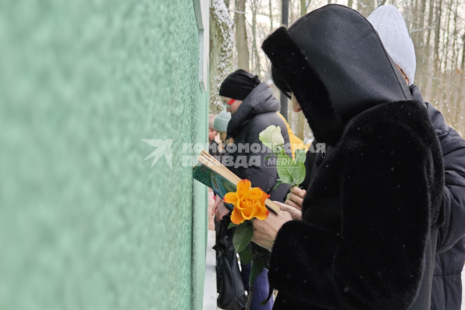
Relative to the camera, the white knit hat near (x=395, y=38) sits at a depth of 5.9ft.
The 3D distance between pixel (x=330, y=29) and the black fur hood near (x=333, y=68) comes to 0.3ft.
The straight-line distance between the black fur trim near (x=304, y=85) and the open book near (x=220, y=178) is 0.9ft.
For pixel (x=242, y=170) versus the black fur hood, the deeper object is pixel (x=242, y=170).
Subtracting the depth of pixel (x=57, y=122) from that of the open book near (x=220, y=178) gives 1.9ft.
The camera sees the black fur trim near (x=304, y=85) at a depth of 4.3ft.
